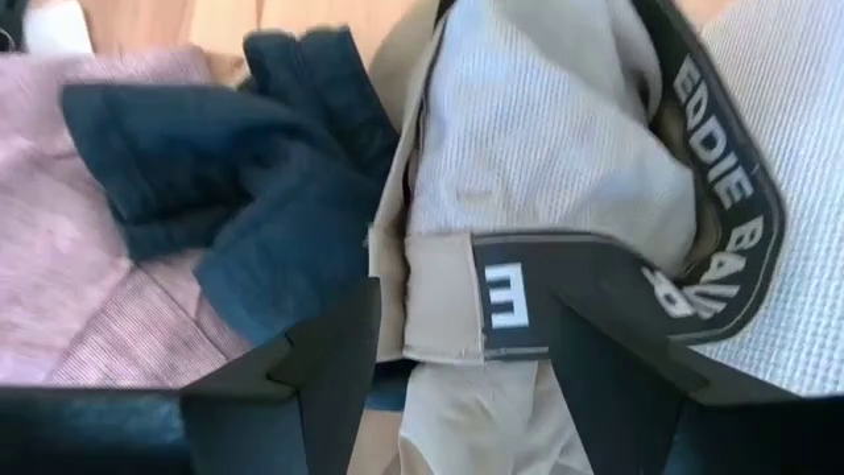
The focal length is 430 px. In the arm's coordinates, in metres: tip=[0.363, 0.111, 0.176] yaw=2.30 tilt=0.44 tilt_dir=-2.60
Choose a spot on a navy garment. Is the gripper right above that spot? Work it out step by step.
Navy garment: at (241, 173)
Spot straight below the gripper: (436, 298)
Offset right in the picture ≈ -0.090 m
Offset up in the picture ≈ 0.058 m
Picture right, in the arm's axes = (cos(yaw), sin(yaw)) = (cos(2.30), sin(2.30)) = (-0.666, 0.746)
Picture up, in the arm's axes = (-sin(yaw), cos(yaw)) = (-0.746, -0.666)
Move = offset right × picture right + offset up × picture up = -0.090 × (-0.666, 0.746) + 0.058 × (-0.746, -0.666) = (0.017, -0.106) m
Target = tip + move = (0.363, 0.111) + (0.017, -0.106) = (0.380, 0.005) m
Distance to move = √(0.017² + (-0.106)²) = 0.107 m
Lined up (within 0.02 m)? 0.107 ≥ 0.02, so no
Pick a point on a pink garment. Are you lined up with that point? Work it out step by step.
Pink garment: at (110, 322)
Spot straight below the gripper: (436, 298)
Offset right in the picture ≈ -0.143 m
Offset up in the picture ≈ -0.014 m
Picture right, in the arm's axes = (cos(yaw), sin(yaw)) = (cos(2.30), sin(2.30)) = (-0.666, 0.746)
Picture up, in the arm's axes = (-sin(yaw), cos(yaw)) = (-0.746, -0.666)
Move = offset right × picture right + offset up × picture up = -0.143 × (-0.666, 0.746) + (-0.014) × (-0.746, -0.666) = (0.106, -0.097) m
Target = tip + move = (0.363, 0.111) + (0.106, -0.097) = (0.469, 0.014) m
Distance to move = √(0.106² + (-0.097)²) = 0.144 m
Lined up (within 0.02 m)? 0.144 ≥ 0.02, so no
